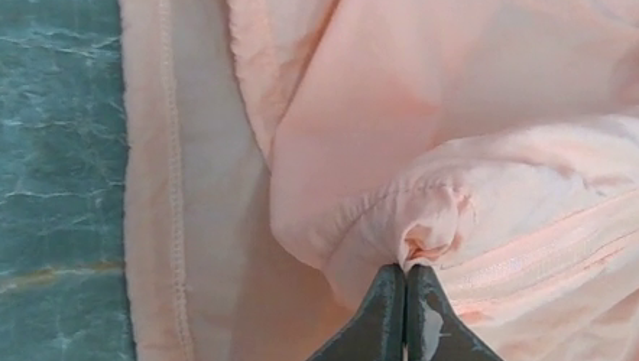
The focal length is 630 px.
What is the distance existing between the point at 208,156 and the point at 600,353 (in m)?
0.266

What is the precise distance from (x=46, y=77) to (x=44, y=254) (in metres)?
0.067

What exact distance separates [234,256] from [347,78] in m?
0.098

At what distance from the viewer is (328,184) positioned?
28.4 centimetres

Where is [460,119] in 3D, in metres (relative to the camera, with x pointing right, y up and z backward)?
(0.077, 0.034, -0.336)

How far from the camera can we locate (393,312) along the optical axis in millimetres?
111

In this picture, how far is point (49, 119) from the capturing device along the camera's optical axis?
251 millimetres

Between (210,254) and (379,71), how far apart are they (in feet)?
0.388

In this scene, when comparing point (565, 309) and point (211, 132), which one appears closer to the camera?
point (211, 132)

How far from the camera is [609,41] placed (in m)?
0.410

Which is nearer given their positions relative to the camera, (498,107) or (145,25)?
(145,25)

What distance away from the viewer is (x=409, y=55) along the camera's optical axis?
315 millimetres

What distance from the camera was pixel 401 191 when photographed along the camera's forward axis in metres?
0.153

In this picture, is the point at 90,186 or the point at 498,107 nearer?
the point at 90,186

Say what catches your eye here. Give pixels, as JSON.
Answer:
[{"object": "zip", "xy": [602, 234]}]

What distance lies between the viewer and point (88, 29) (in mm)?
263

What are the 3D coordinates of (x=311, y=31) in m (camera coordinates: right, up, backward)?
(-0.003, 0.069, -0.296)

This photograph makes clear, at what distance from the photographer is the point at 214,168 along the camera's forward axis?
0.277 m
